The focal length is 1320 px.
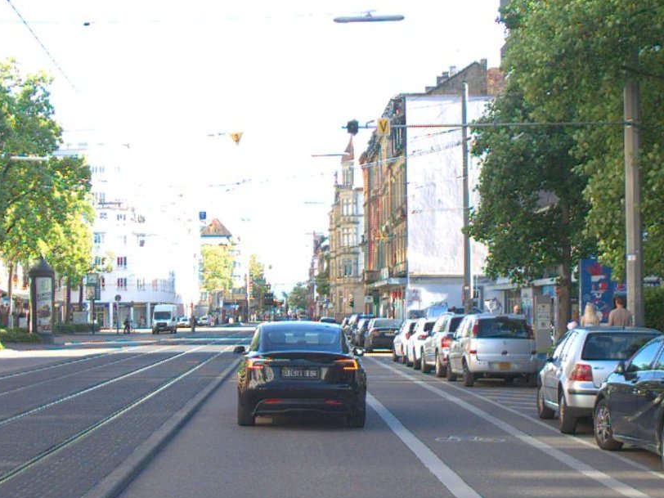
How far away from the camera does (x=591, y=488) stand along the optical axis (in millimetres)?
12656

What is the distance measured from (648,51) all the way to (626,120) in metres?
1.68

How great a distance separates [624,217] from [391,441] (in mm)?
17649

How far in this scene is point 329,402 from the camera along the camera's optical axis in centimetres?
1774

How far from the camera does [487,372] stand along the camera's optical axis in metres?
30.1

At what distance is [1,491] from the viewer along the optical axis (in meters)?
11.9

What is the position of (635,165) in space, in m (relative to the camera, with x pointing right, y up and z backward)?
(7.07, 1.84, -31.01)

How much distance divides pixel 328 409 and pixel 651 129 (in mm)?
17302

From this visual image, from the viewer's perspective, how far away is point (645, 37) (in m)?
30.1

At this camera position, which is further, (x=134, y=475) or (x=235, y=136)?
(x=235, y=136)

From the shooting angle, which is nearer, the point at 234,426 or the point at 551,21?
the point at 234,426

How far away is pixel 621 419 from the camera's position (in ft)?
51.3

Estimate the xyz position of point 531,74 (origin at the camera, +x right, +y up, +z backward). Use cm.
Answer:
(463, 387, -3097)

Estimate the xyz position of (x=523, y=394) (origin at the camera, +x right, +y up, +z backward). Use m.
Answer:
(4.02, -2.92, -27.69)

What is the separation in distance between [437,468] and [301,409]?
3813mm

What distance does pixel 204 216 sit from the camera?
56621mm

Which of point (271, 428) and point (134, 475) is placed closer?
point (134, 475)

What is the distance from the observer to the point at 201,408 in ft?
74.4

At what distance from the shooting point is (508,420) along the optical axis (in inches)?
824

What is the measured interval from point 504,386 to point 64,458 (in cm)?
1801

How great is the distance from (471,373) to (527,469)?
16072 millimetres

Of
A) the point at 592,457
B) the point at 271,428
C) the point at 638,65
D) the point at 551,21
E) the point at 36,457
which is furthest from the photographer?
the point at 638,65

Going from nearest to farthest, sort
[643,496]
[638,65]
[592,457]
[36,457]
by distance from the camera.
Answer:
[643,496], [36,457], [592,457], [638,65]
